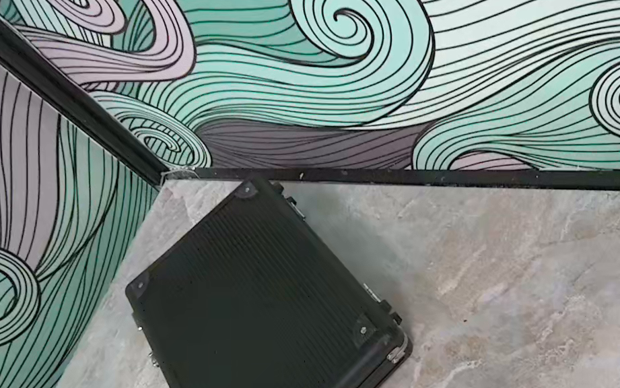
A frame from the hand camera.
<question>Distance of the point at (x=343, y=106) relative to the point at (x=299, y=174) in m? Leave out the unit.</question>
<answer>0.15</answer>
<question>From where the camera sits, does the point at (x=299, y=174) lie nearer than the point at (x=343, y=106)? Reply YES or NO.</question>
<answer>NO</answer>
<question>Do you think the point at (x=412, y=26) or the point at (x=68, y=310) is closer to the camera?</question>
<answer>point at (x=412, y=26)</answer>
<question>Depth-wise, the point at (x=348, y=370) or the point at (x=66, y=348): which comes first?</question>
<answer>point at (x=348, y=370)</answer>
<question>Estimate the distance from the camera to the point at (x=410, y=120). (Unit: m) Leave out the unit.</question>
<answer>0.55</answer>
